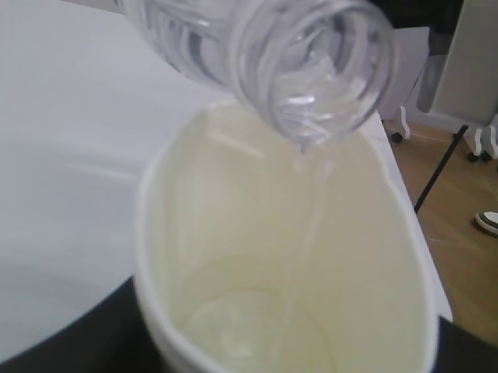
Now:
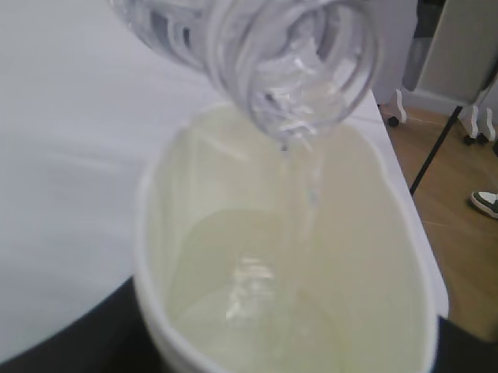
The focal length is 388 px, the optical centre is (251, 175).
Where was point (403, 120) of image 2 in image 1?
[407, 136]
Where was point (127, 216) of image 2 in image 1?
[131, 223]
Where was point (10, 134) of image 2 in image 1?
[18, 139]
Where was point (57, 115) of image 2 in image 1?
[65, 122]
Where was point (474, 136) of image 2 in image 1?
[478, 153]
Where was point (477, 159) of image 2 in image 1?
[481, 177]
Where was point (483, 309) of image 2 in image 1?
[486, 329]
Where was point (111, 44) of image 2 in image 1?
[121, 54]
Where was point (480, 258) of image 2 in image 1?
[484, 277]
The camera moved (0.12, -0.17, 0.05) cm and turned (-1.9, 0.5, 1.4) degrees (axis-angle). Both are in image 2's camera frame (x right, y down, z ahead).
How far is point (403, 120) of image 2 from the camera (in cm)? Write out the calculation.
Same point in image 1: (407, 136)
Lens distortion: small
Without the rotation = (407, 136) rotated by (1.9, -0.5, -1.4) degrees = (403, 119)
Disparity in y = 119 - 120 = -1 px, too small to triangulate
Estimated depth ≈ 198.7 cm
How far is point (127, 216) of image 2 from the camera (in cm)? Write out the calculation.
Same point in image 1: (131, 223)
Lens distortion: small
Without the rotation = (131, 223) rotated by (1.9, -0.5, -1.4) degrees = (129, 213)
Disparity in y = 213 - 216 = -3 px, too small to triangulate
Estimated depth ≈ 23.8 cm
